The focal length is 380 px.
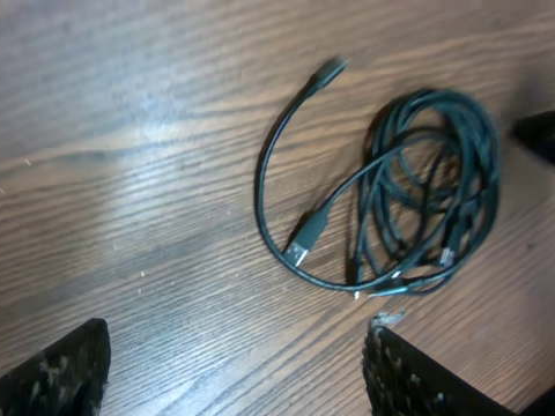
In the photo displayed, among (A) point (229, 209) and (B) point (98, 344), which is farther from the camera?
(A) point (229, 209)

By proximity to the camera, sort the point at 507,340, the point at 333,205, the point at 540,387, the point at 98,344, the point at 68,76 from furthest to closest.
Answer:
1. the point at 540,387
2. the point at 507,340
3. the point at 333,205
4. the point at 68,76
5. the point at 98,344

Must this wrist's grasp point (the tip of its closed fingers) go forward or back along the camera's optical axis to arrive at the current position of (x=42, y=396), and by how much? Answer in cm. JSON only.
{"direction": "back", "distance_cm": 3.4}

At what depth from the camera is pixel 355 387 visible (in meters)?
0.300

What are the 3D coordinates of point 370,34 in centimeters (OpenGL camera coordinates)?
(6.7, 12.6, -27.7)

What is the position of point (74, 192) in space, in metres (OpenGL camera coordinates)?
(-0.112, 0.009, -0.198)

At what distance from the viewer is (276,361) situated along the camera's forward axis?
266 mm

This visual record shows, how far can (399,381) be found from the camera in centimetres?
7.8

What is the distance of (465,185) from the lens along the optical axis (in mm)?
323

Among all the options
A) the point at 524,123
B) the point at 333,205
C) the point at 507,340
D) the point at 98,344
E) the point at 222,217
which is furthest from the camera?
the point at 507,340

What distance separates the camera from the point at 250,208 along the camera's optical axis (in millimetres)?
247

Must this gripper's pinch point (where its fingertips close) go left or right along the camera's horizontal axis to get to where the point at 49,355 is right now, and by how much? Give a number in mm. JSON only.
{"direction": "left", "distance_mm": 34}

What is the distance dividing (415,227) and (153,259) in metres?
0.208

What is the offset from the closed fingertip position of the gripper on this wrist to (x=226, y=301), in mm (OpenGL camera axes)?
(-24, -27, -150)

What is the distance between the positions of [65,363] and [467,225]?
329mm

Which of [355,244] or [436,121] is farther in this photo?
[436,121]

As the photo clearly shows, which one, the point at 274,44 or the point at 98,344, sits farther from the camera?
the point at 274,44

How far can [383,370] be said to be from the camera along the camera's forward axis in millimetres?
86

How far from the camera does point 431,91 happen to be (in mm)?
303

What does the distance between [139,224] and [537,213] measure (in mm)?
370

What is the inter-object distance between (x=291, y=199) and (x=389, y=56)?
0.132 m

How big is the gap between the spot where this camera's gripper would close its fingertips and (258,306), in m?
0.164

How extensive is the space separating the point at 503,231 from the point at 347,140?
0.193m

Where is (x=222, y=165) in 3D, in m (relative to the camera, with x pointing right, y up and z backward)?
(-0.035, 0.027, -0.235)

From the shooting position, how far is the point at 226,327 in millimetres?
246

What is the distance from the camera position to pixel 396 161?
29.9cm

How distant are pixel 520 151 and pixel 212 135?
0.966ft
